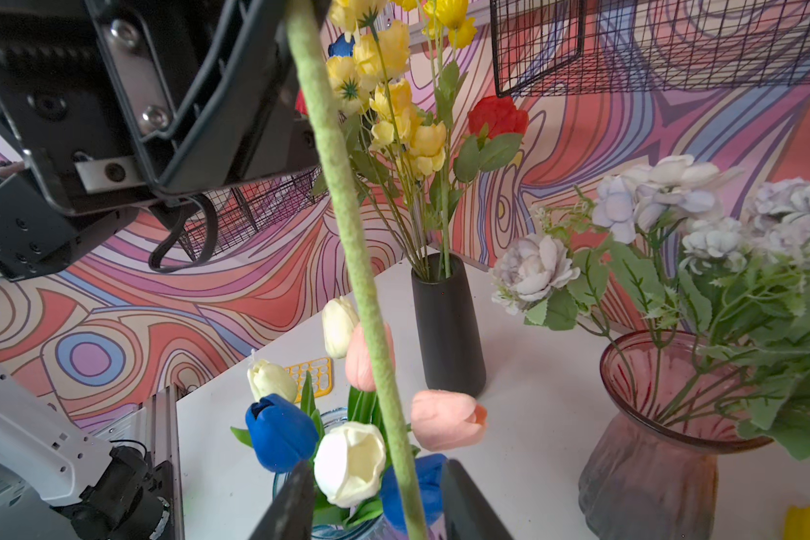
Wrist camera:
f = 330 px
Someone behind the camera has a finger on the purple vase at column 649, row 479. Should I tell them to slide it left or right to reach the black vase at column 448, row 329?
Left
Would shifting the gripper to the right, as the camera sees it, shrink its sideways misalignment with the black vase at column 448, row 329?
Yes
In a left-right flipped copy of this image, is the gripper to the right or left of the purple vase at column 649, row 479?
Right
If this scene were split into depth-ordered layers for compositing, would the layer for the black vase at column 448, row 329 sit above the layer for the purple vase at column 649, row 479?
No
